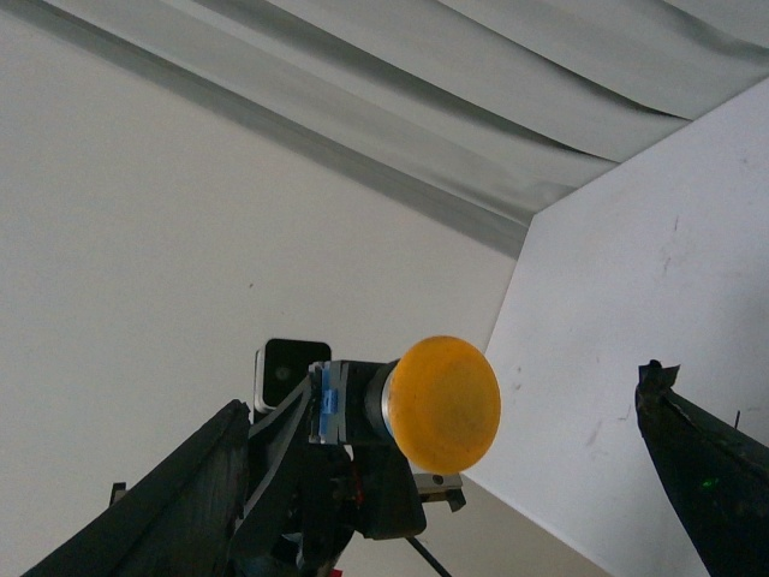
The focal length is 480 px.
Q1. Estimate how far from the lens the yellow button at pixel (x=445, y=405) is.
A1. Maybe 5 in.

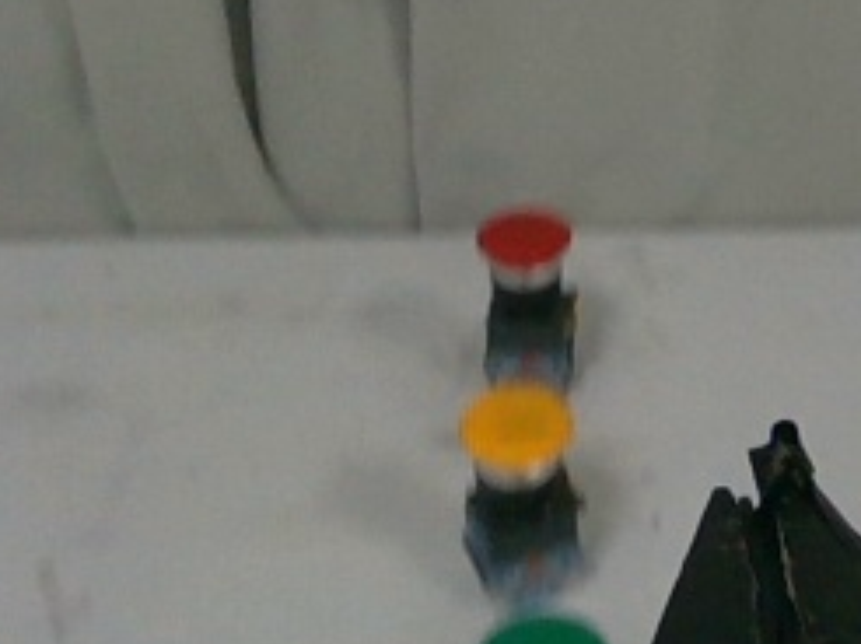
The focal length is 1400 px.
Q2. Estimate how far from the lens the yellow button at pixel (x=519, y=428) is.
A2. Maybe 18 in.

